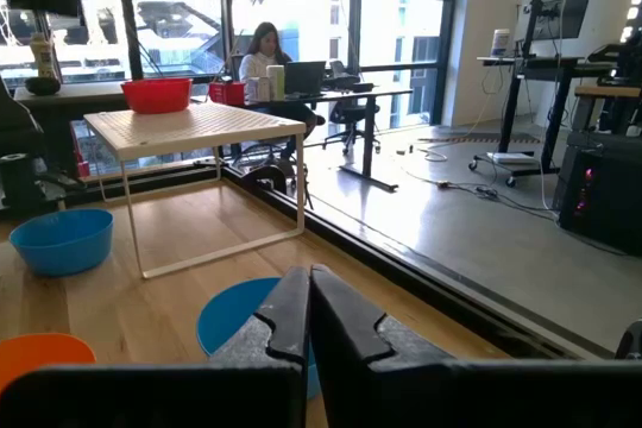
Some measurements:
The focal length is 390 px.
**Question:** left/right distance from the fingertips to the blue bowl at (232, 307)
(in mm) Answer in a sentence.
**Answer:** The lateral offset of the blue bowl at (232, 307) from the gripper fingertips is 47 mm left.

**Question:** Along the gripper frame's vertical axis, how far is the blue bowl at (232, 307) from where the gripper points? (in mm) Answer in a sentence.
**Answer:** In the end effector frame, the vertical misalignment between the approach axis and the blue bowl at (232, 307) is 133 mm down.

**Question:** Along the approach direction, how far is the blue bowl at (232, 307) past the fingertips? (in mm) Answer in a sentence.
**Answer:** The approach depth from the fingertips to the blue bowl at (232, 307) is about 189 mm.

